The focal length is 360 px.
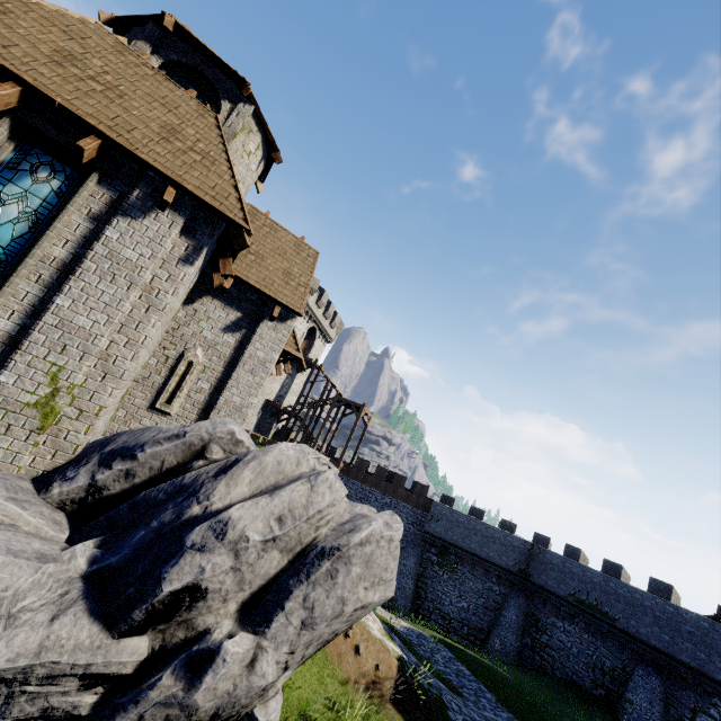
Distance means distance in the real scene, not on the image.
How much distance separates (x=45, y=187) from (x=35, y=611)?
6.80 m

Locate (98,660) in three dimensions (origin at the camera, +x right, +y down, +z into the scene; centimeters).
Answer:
(-330, 379, 455)

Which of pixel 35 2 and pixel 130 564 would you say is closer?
pixel 130 564

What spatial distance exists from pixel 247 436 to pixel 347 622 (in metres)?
3.88

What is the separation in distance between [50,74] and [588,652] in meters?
35.1

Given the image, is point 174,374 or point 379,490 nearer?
point 174,374

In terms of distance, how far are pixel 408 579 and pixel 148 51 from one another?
33.8m

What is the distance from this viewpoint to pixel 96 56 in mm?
7574

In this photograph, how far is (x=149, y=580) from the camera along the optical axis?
478 cm

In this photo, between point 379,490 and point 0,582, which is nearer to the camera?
point 0,582

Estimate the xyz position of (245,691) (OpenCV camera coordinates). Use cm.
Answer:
(-166, 476, 519)

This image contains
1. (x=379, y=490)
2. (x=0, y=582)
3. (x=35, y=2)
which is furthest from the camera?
(x=379, y=490)

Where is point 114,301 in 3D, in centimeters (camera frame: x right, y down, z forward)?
(-453, -109, 664)

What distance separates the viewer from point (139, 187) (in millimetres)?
6934

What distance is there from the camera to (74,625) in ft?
14.7

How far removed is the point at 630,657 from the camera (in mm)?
21297

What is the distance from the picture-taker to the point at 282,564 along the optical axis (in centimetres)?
574

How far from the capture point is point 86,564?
5.06 m

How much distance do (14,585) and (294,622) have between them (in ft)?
11.7

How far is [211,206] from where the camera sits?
23.8 feet

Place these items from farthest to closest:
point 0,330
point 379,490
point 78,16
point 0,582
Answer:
point 379,490 > point 78,16 > point 0,330 > point 0,582

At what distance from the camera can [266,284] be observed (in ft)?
35.8

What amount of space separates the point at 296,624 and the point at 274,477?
221 centimetres
